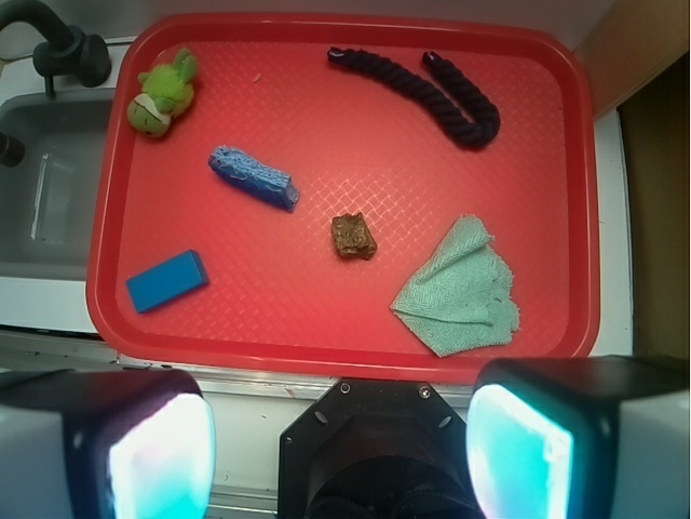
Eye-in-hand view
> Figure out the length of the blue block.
Around 7.3 cm.
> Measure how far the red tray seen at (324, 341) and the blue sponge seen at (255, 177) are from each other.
Around 15.7 cm.
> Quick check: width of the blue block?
Around 3.5 cm.
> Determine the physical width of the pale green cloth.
Around 10.0 cm.
